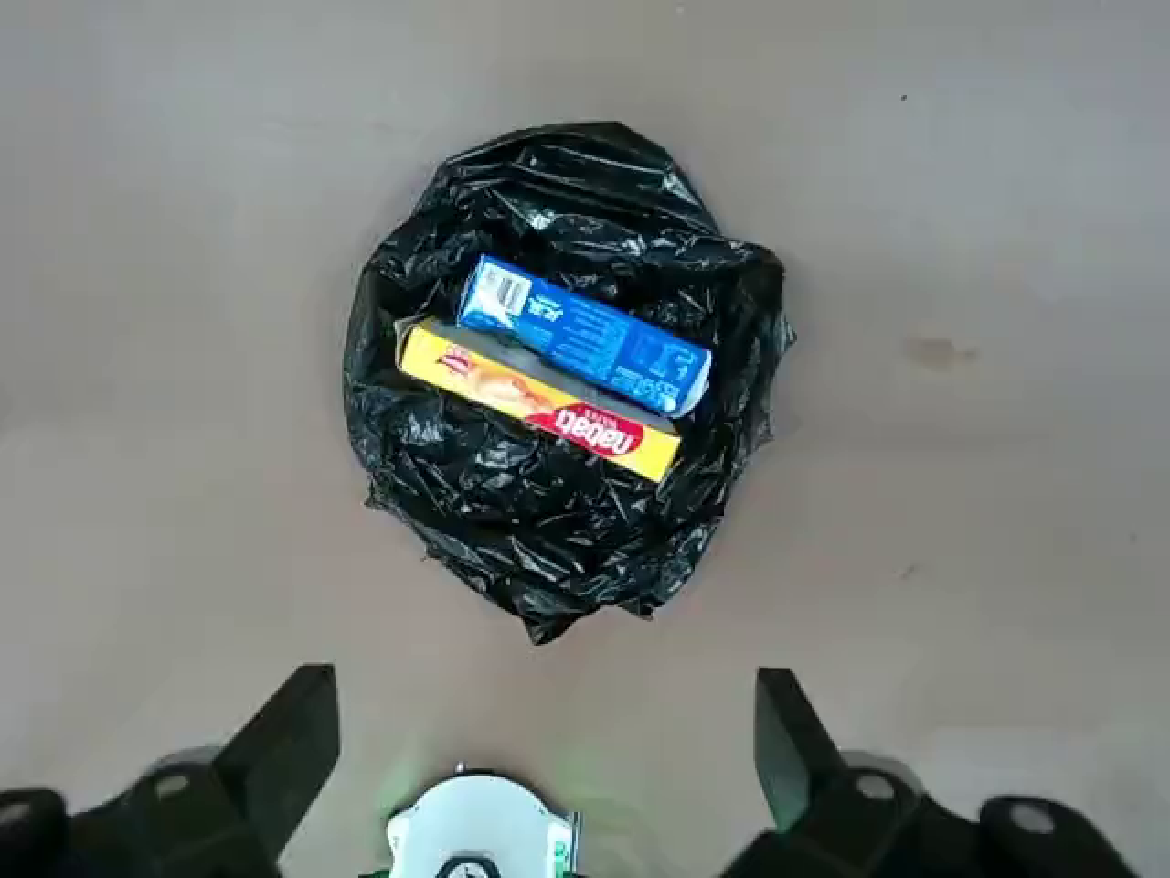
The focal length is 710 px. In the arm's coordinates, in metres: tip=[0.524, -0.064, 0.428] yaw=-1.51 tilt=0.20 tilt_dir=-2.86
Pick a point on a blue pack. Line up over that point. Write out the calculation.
Blue pack: at (582, 335)
Where the gripper would land: (561, 355)
Gap right in the picture: about 0.015 m
Gap up in the picture: about 0.013 m
Picture right, in the arm's axes = (cos(yaw), sin(yaw)) = (cos(-1.51), sin(-1.51)) = (0.061, -0.998)
Picture up, in the arm's axes = (-sin(yaw), cos(yaw)) = (0.998, 0.061)
Move = gap right * picture right + gap up * picture up = 0.015 * (0.061, -0.998) + 0.013 * (0.998, 0.061) = (0.014, -0.014) m
Goal = tip + move = (0.524, -0.064) + (0.014, -0.014) = (0.538, -0.078) m
Length of the move = sqrt(0.014^2 + (-0.014)^2) = 0.01980 m
Lined up already (within 0.02 m)? 0.01980 < 0.02, so yes
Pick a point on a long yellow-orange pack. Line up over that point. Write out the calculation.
Long yellow-orange pack: at (540, 405)
Where the gripper would land: (561, 355)
Gap right in the picture: about -0.014 m
Gap up in the picture: about -0.028 m
Picture right, in the arm's axes = (cos(yaw), sin(yaw)) = (cos(-1.51), sin(-1.51)) = (0.061, -0.998)
Picture up, in the arm's axes = (-sin(yaw), cos(yaw)) = (0.998, 0.061)
Move = gap right * picture right + gap up * picture up = -0.014 * (0.061, -0.998) + (-0.028) * (0.998, 0.061) = (-0.029, 0.012) m
Goal = tip + move = (0.524, -0.064) + (-0.029, 0.012) = (0.495, -0.052) m
Length of the move = sqrt((-0.029)^2 + 0.012^2) = 0.031 m
Lined up already (within 0.02 m)? 0.031 >= 0.02, so no
